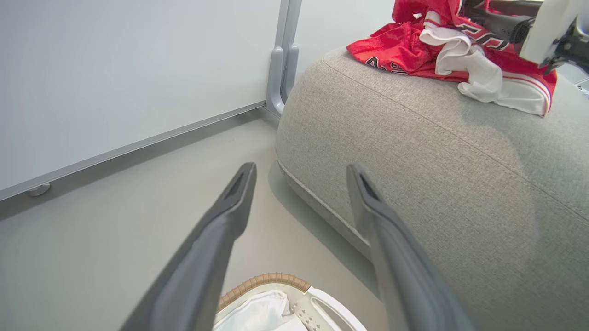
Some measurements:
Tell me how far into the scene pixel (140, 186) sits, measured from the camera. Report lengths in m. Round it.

0.48 m

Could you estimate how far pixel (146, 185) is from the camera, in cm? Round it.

49 cm

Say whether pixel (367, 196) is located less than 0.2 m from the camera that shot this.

yes

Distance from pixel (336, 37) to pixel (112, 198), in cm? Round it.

81 cm

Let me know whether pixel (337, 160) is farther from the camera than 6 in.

yes

